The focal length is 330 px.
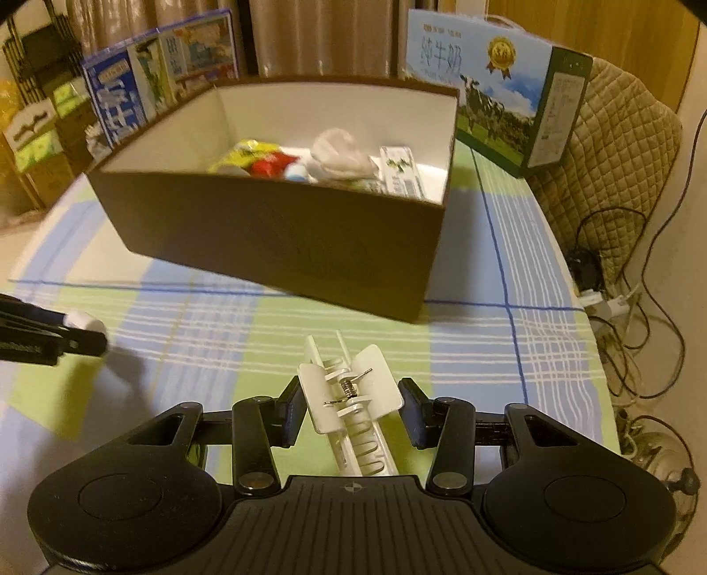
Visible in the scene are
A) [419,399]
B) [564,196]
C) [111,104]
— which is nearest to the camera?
[419,399]

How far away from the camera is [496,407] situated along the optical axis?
223mm

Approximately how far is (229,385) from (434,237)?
0.182m

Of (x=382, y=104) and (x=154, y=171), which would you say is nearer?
(x=154, y=171)

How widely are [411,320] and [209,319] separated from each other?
6.89 inches

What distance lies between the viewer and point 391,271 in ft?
0.739

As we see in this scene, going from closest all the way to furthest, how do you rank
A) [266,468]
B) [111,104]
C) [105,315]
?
[266,468] < [105,315] < [111,104]

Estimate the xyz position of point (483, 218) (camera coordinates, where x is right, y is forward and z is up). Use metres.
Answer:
(0.148, 0.346, 0.101)

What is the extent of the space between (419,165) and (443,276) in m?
0.189

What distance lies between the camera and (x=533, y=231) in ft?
1.100

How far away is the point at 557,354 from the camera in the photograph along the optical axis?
0.245 m

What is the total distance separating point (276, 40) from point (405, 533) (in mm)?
1604

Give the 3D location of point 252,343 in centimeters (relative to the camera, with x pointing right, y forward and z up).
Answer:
(-8.2, 26.0, -3.0)

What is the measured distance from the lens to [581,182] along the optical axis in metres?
0.538

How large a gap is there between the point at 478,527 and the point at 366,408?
91 mm

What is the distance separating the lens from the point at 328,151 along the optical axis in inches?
12.51

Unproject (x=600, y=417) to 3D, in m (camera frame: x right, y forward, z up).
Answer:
(0.205, 0.207, -0.092)

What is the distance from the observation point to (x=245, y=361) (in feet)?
0.823

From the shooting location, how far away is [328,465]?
20.3 centimetres

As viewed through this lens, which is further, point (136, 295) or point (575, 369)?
point (136, 295)

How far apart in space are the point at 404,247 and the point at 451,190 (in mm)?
221

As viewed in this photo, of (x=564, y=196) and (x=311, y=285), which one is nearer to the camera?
(x=311, y=285)

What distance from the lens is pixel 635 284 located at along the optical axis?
613mm
